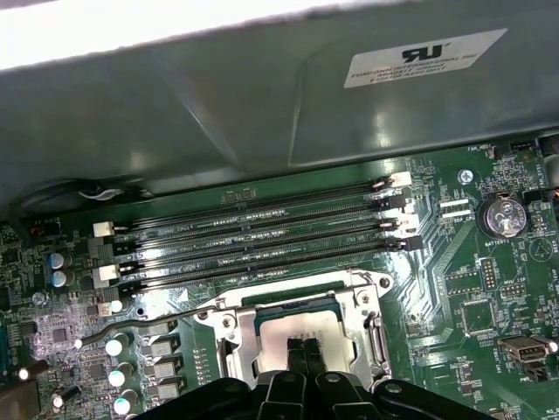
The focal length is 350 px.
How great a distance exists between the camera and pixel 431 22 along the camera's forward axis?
5.9cm

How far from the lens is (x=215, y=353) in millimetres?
175

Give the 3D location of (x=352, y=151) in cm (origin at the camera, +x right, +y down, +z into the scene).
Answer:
(3.4, -2.9, 16.2)

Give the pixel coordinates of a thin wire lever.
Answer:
[148,325]

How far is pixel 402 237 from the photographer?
0.17 meters

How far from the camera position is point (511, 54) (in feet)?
0.26

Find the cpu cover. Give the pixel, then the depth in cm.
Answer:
[229, 323], 17.0 cm

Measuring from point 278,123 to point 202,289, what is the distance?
0.11m

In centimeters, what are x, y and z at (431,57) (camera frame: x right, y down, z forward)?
(3.2, -3.3, 7.3)

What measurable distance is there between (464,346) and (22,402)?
220mm

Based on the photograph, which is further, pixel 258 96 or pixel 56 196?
pixel 56 196

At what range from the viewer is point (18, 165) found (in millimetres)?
107

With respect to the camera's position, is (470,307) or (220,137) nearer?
(220,137)

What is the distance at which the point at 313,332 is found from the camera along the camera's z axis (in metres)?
0.17

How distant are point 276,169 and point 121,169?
70 mm

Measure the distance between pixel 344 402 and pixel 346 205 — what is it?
0.10 meters

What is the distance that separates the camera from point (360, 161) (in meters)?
0.18

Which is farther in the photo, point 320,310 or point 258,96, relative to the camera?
point 320,310

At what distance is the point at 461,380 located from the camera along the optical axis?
175 millimetres
